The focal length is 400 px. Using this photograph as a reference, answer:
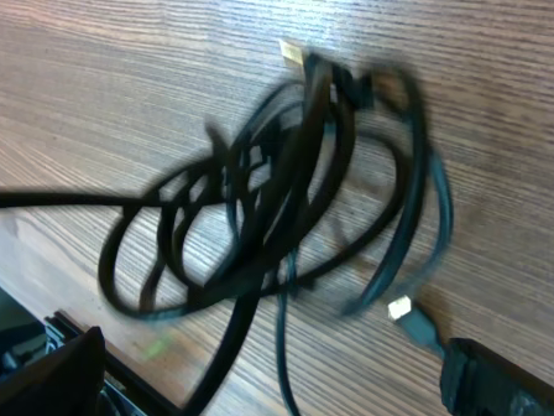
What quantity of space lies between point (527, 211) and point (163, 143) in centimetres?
22.9

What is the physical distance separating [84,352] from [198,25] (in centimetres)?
20.5

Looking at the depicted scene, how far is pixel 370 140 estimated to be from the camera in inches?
7.84

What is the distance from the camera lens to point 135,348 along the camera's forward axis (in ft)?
1.42

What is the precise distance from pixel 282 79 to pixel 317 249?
0.10 m

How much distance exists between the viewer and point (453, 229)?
7.48 inches

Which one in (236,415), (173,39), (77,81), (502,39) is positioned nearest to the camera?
(502,39)

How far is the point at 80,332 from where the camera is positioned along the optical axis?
499 mm

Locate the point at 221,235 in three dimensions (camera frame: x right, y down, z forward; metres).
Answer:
(-0.039, 0.020, 0.287)

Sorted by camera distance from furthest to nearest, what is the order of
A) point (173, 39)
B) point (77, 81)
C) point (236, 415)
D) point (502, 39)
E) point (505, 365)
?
point (236, 415) → point (77, 81) → point (173, 39) → point (502, 39) → point (505, 365)

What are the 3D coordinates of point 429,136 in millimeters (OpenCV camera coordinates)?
(70, -32, 182)

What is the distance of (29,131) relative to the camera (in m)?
0.40

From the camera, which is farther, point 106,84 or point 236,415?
point 236,415

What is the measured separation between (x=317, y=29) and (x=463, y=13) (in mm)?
67

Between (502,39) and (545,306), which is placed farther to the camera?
(545,306)

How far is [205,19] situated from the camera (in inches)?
9.14

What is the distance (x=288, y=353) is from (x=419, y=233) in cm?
14.3

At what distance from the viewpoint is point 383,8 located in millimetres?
175

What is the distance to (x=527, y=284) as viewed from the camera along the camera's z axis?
179mm

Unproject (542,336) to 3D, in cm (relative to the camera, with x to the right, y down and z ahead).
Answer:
(12.3, 5.9, 18.3)

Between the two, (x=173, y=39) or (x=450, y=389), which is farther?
(x=173, y=39)

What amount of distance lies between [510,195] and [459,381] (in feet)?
0.36

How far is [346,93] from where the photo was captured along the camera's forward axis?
193 mm
